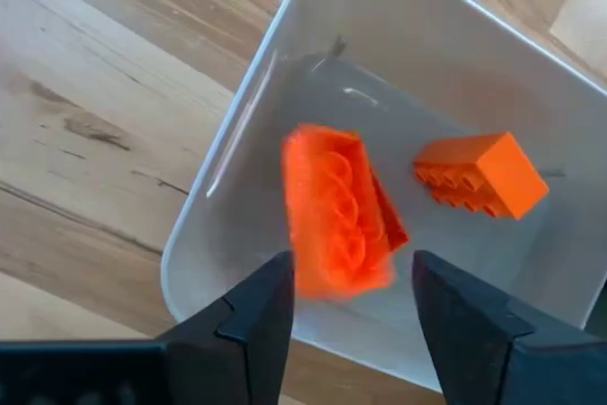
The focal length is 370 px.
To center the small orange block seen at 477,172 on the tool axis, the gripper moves 5.1cm right and 1.6cm up.
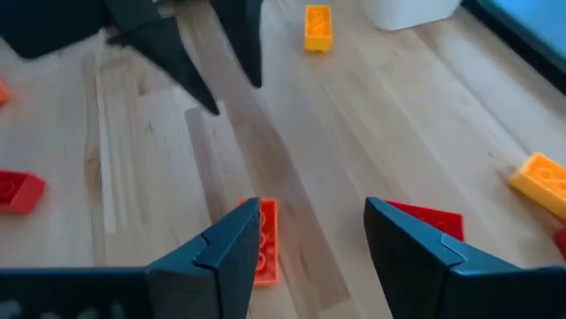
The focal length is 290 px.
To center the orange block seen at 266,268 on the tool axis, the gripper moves 2.7cm left and 9.5cm down.
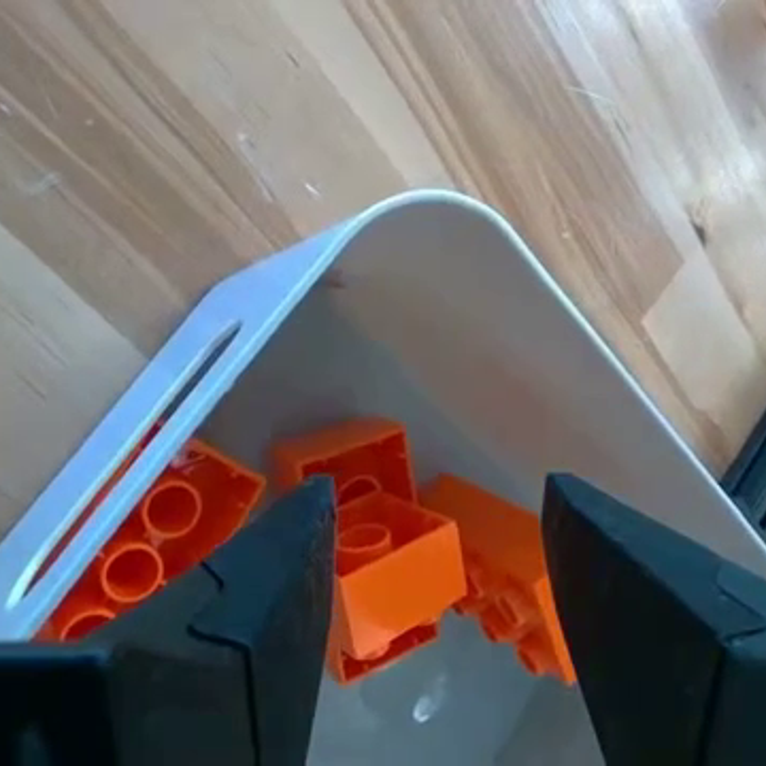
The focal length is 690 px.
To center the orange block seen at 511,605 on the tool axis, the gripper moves 2.0cm right and 5.0cm down.
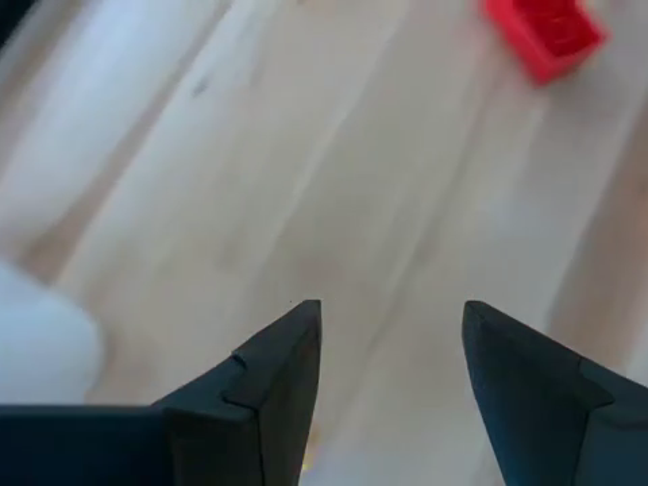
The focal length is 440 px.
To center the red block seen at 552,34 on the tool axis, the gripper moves 8.4cm right and 8.1cm up.
